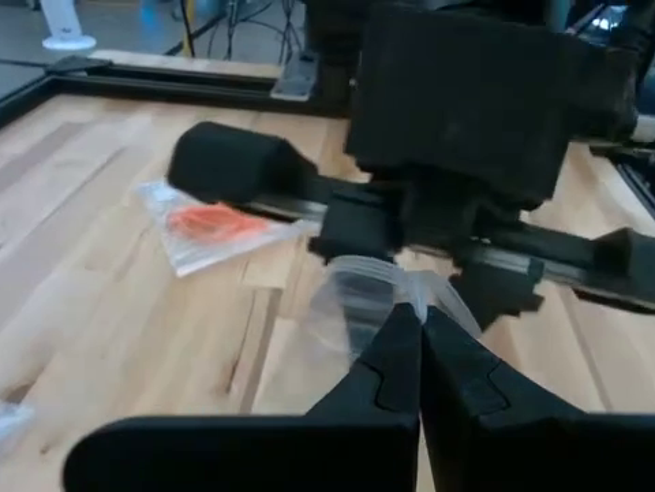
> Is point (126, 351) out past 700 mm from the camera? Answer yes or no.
No
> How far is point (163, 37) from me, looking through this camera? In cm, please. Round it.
About 341 cm.
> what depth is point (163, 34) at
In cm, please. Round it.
Roughly 344 cm.
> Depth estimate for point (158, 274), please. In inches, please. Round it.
The camera is 14 in from point (158, 274).
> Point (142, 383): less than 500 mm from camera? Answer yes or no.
Yes
